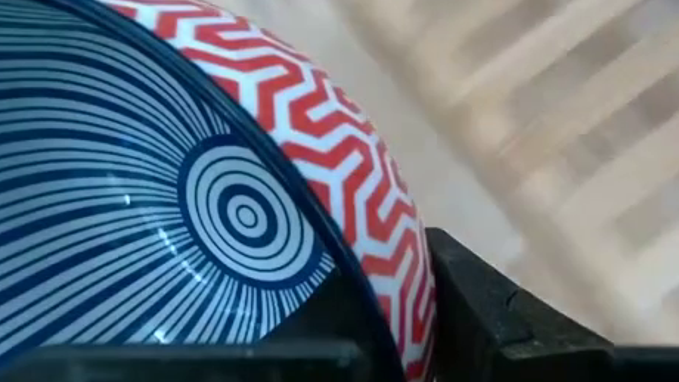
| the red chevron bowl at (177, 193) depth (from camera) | 13.9 centimetres |
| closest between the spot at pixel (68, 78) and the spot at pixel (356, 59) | the spot at pixel (68, 78) |
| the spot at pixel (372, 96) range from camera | 36.5 centimetres |
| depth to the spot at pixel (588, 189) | 31.6 centimetres |
